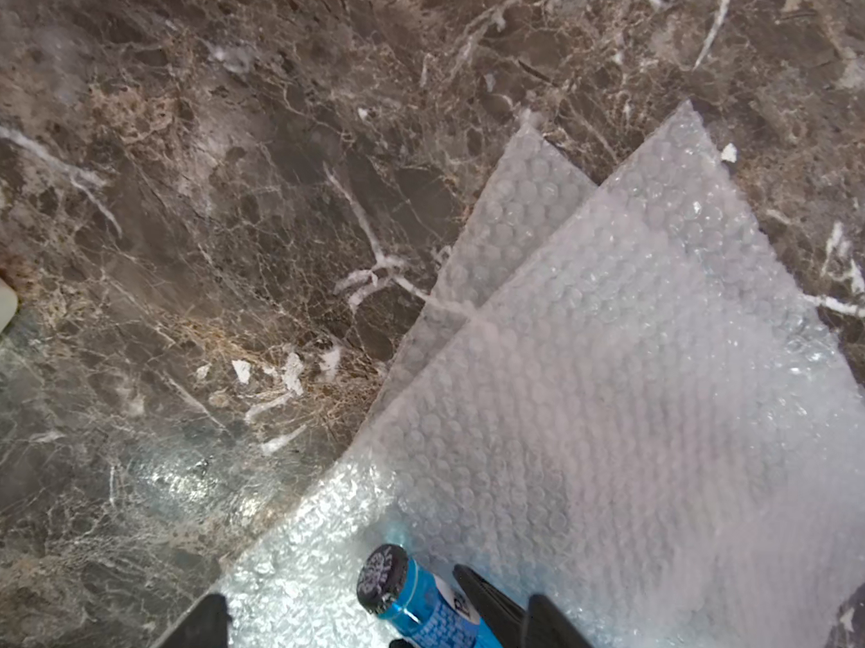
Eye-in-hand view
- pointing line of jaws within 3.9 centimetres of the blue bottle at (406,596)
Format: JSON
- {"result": false}
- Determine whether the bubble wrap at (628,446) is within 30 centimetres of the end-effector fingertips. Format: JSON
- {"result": true}
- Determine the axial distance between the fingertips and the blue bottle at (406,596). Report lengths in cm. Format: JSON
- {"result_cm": 5.5}
